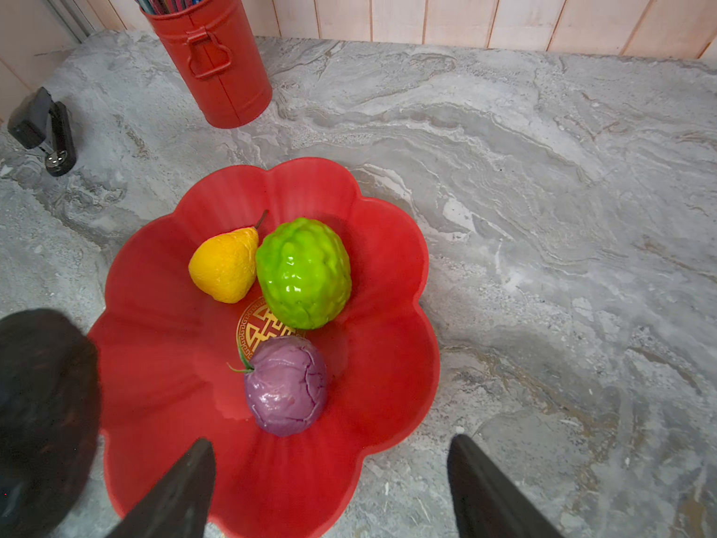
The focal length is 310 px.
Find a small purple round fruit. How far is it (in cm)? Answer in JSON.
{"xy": [285, 369], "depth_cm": 18.8}
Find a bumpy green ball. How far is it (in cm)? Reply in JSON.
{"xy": [300, 256], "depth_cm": 19.9}
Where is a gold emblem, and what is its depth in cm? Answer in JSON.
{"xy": [260, 326], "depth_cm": 26.2}
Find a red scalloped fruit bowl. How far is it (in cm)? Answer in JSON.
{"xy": [163, 334], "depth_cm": 25.8}
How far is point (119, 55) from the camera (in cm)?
51.3
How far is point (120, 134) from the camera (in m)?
0.418
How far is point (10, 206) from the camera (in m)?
0.399
